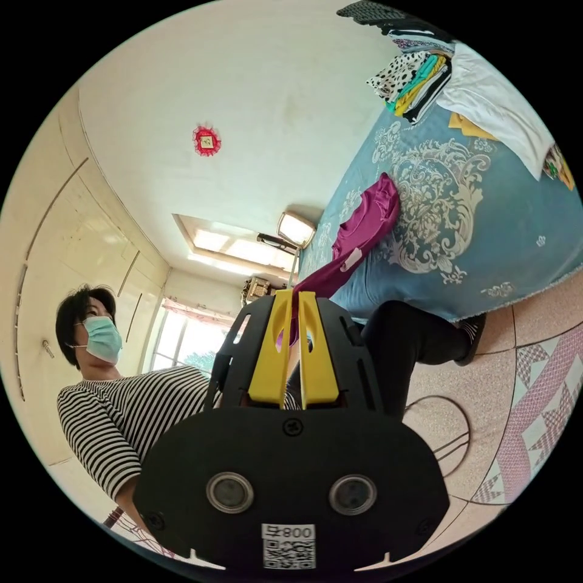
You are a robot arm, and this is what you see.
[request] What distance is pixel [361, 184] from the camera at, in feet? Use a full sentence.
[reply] Relative to the camera, pixel [361, 184] sits at a depth of 2.3 ft.
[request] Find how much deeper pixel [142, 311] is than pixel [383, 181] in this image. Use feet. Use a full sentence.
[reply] Relative to pixel [383, 181], pixel [142, 311] is further back by 7.7 ft.
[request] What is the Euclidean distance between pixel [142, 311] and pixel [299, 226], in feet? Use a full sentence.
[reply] The 3D distance between pixel [142, 311] and pixel [299, 226] comes to 12.2 ft.
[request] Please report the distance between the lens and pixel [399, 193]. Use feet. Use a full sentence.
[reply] Looking through the camera, pixel [399, 193] is about 1.3 ft away.
